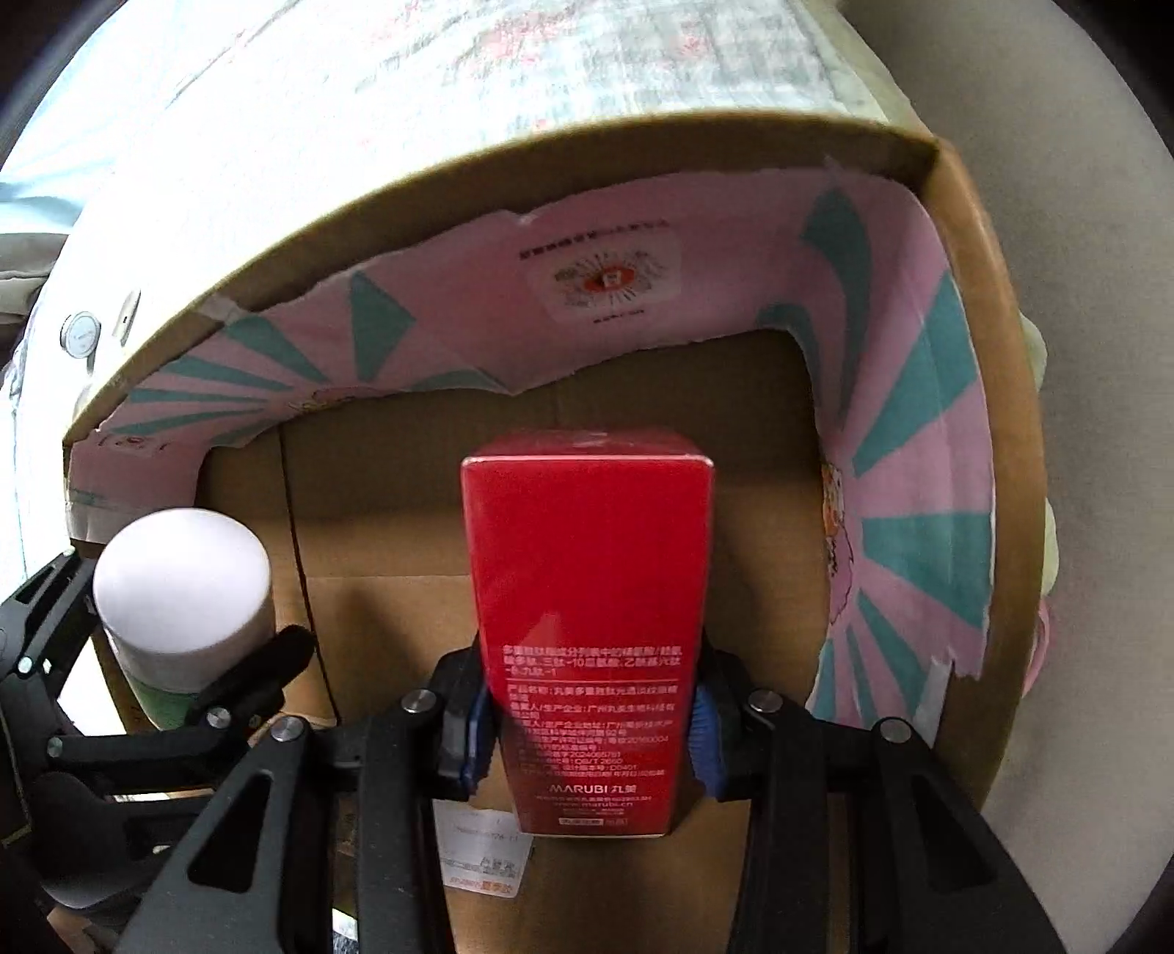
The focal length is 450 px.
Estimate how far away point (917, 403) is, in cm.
6.4
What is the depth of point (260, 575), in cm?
11.2
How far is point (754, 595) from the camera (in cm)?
13.6
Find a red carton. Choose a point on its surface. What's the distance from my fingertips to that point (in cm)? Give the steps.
Where the fingertips would meet: at (591, 624), depth ≈ 12.9 cm
Red carton: at (588, 531), depth ≈ 7.6 cm
Forward = object depth - fingertip depth = 7.6 - 12.9 = -5.3 cm
Right of the fingertips ≈ -0.1 cm
Down from the fingertips ≈ -3.1 cm
Straight-line distance = √(forward² + right² + down²) = √((-5.3)² + (-0.1)² + (-3.1)²) = 6.1 cm
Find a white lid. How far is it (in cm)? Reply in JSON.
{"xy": [205, 597], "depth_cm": 9.8}
